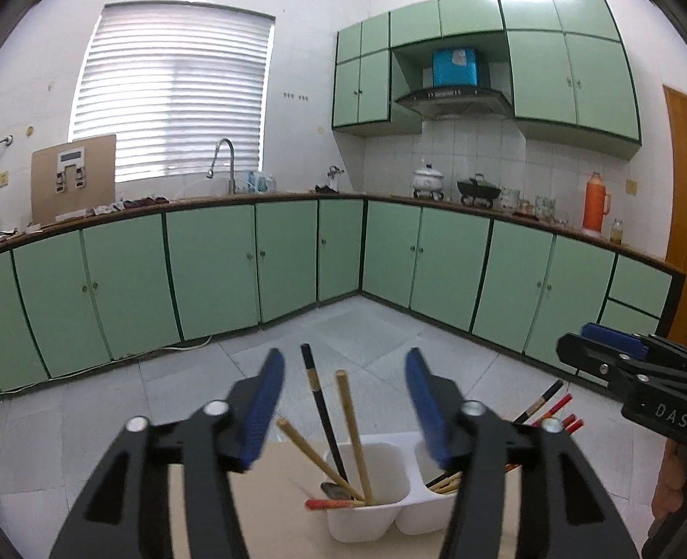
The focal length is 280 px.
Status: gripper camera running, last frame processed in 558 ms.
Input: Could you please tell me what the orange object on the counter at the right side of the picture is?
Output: It looks like an orange thermos flask or jug with a handle.
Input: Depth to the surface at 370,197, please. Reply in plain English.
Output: 194cm.
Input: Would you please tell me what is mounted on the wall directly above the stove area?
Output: A dark range hood is above the stove area.
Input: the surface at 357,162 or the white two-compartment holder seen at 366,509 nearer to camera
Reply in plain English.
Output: The white two-compartment holder seen at 366,509 is closest.
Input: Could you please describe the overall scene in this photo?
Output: The photo shows a kitchen with pale green cabinets along the walls, a light tiled floor and a window with closed blinds. In the foreground, dark gripper jaws with blue pads frame a white container holding chopsticks and other utensils. Part of another black device and a person's fingers are visible at the right edge.
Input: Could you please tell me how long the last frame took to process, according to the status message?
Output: 558 ms
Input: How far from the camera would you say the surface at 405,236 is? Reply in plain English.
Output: Close to 180cm.
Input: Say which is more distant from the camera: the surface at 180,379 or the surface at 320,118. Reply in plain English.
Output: It would be the surface at 320,118.
